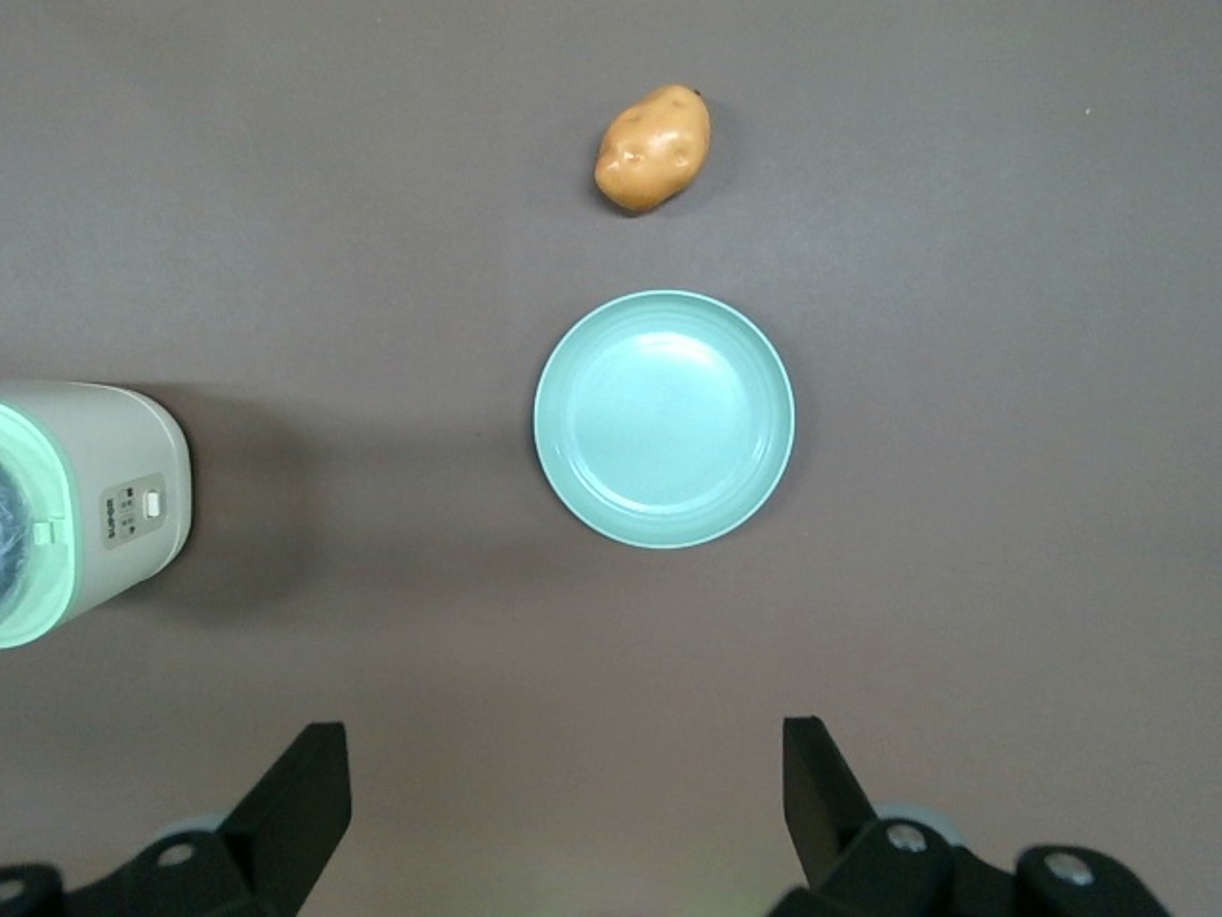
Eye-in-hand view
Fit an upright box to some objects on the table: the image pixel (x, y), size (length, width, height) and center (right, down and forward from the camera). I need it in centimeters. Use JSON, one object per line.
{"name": "light blue plate", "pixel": [665, 419], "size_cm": [19.4, 19.3, 2.0], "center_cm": [4.1, -2.9, 57.7]}

